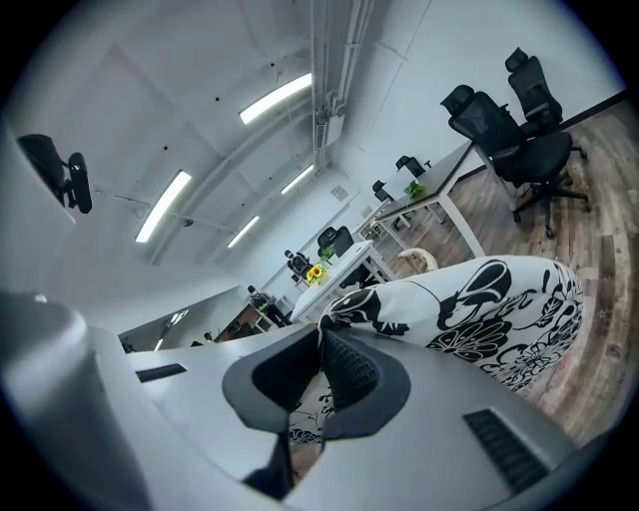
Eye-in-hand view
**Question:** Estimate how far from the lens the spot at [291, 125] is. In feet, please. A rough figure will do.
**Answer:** I'd say 9 ft.

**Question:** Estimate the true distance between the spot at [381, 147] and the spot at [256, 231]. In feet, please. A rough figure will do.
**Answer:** Roughly 16 ft in a straight line.

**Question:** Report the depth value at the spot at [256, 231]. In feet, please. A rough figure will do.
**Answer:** Close to 17 ft.

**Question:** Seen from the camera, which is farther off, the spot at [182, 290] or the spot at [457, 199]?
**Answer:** The spot at [182, 290] lies farther out.

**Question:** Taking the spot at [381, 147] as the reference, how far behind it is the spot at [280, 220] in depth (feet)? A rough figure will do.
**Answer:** My estimate is 7 ft.

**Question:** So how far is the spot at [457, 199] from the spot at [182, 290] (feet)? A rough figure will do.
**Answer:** My estimate is 20 ft.

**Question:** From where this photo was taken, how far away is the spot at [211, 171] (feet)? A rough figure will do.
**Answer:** Maybe 8 ft.

